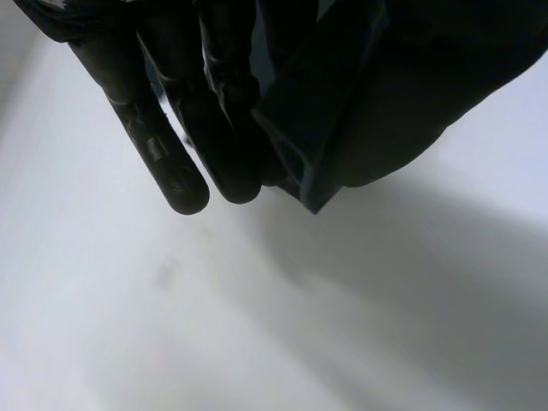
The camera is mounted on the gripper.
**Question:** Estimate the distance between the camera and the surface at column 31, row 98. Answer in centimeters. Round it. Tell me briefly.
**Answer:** Estimated at 55 centimetres.

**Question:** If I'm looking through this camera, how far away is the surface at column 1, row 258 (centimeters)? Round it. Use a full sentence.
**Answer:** The camera is 41 centimetres from the surface at column 1, row 258.

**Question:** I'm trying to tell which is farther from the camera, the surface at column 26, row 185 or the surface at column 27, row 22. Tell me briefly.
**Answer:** The surface at column 27, row 22.

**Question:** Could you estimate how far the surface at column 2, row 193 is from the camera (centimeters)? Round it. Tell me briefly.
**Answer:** 47 centimetres from the camera.

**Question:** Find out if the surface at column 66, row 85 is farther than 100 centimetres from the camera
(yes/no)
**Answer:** No.

